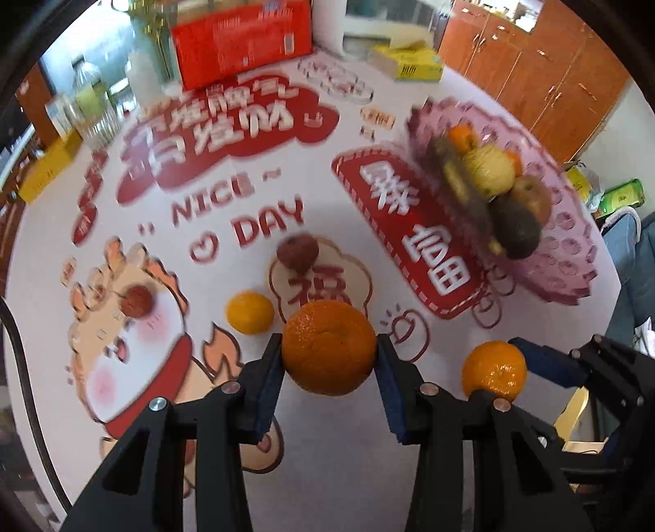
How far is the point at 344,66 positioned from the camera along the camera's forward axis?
1.235ft

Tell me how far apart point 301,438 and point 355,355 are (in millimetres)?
113

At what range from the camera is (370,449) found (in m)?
0.159

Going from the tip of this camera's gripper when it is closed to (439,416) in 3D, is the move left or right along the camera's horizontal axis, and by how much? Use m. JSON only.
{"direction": "right", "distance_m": 0.035}

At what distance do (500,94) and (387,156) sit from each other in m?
1.873

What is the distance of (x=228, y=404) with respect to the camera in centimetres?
6.9

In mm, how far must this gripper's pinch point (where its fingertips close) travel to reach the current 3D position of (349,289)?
81

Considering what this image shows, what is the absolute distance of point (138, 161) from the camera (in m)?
0.255

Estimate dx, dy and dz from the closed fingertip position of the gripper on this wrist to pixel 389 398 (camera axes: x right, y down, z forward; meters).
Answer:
(0.024, 0.011, -0.045)

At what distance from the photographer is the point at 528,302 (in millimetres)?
212

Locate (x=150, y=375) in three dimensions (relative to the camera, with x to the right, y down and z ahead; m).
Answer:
(-0.150, 0.084, 0.165)

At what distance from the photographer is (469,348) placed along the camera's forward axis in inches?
7.55

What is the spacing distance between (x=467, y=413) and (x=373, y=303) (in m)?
0.139

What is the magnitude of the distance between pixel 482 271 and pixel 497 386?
0.153m

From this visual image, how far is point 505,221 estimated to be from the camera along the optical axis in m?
0.190

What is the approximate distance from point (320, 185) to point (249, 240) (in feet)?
0.300

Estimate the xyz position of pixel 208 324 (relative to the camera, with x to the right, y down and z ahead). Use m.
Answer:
(-0.095, 0.038, 0.187)

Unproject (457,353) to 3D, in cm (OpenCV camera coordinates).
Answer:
(11.4, 6.6, 19.0)

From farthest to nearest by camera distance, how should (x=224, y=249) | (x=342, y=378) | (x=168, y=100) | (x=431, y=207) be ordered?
(x=168, y=100) → (x=431, y=207) → (x=224, y=249) → (x=342, y=378)

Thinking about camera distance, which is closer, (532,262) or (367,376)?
(367,376)

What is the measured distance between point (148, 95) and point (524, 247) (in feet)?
2.171

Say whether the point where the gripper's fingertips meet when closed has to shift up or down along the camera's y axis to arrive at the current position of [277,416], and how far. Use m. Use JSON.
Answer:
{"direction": "down", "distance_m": 0.069}

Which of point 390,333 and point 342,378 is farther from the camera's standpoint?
point 390,333

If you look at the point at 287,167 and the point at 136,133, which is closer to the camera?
the point at 287,167

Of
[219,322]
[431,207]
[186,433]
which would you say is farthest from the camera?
[431,207]

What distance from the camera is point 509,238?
0.187 meters

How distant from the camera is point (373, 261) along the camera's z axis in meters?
0.216
